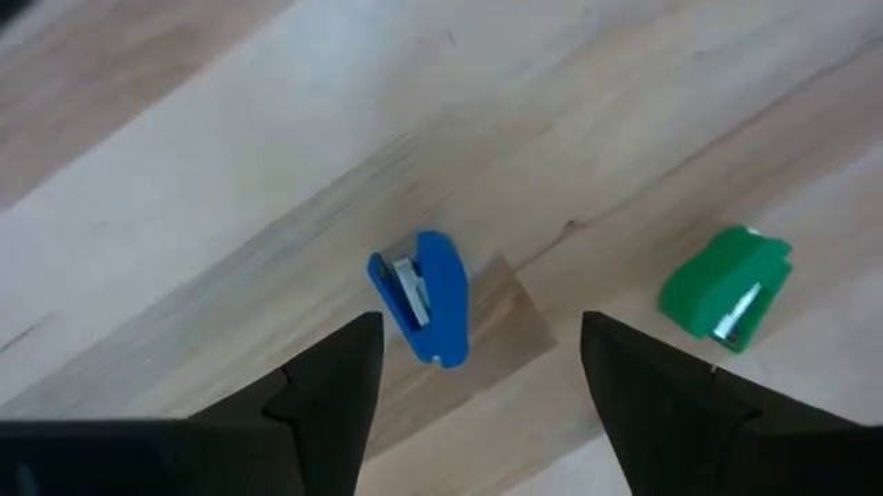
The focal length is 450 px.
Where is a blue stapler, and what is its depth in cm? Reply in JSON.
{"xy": [421, 283], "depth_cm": 12.6}
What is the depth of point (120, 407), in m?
0.143
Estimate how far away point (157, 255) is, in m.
0.131
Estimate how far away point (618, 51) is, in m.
0.129
